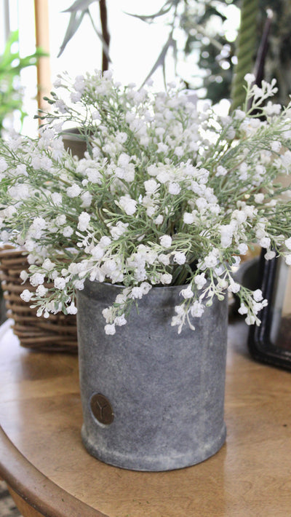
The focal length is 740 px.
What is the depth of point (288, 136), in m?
0.706
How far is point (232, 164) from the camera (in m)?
0.764
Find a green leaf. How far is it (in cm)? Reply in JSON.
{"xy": [161, 57], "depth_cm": 89.0}
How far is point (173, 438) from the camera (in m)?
0.727
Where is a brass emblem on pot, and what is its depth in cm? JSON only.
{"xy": [102, 409], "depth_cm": 73.6}
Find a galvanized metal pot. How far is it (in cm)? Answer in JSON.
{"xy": [151, 381], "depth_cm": 70.8}
